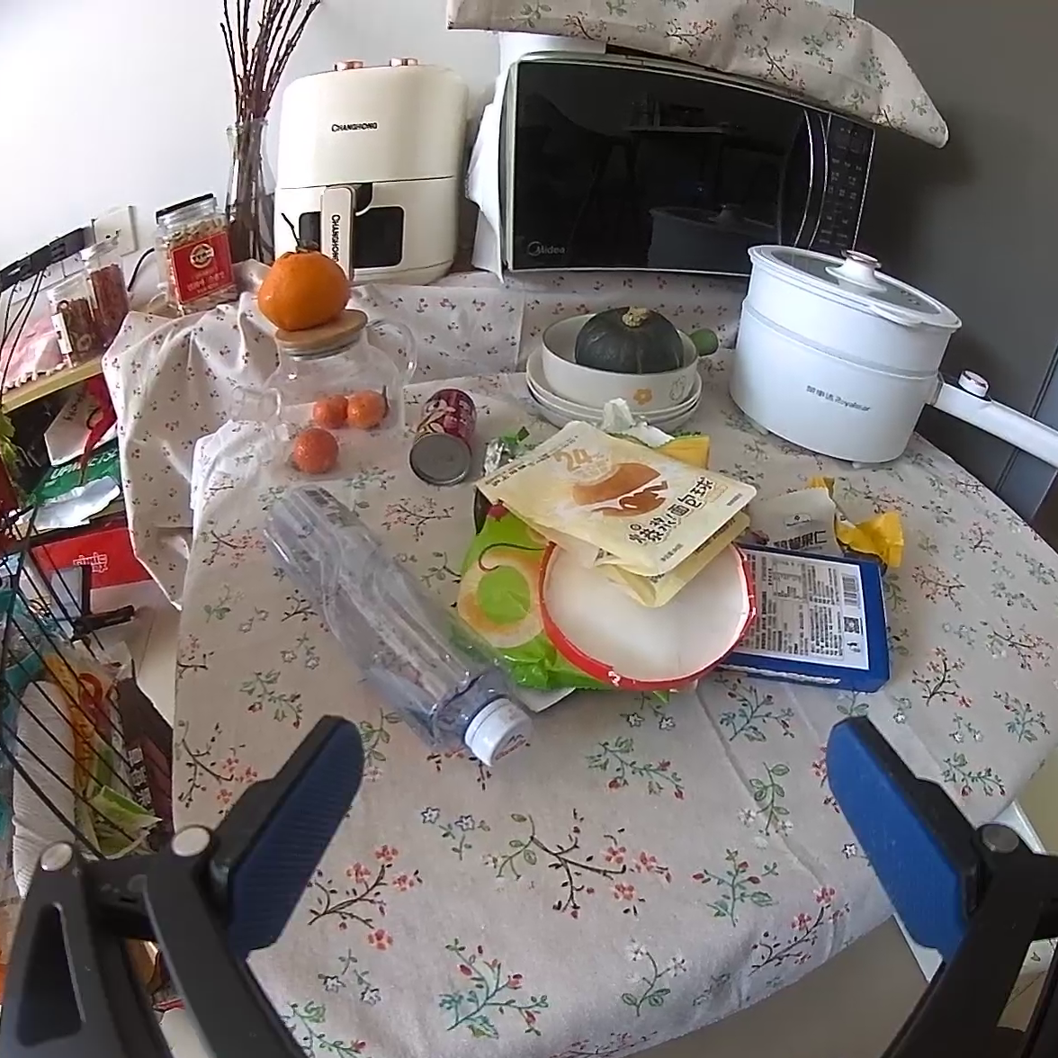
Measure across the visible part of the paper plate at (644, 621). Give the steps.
Actual span ≈ 10.9 cm
Opposite edges: (544, 619), (750, 617)
Span in the image = √((750 - 544)² + (619 - 617)²) = 206 px
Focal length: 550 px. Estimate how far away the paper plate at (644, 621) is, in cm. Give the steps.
Distance = focal length · actual span / span in the image = 550 · 10.9 / 206 = 29.1 cm
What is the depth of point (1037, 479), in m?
0.540
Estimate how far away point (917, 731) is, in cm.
29.7
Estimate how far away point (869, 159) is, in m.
0.490
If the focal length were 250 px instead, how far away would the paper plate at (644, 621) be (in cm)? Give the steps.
Distance = focal length · actual span / span in the image = 250 · 10.9 / 206 = 13.2 cm
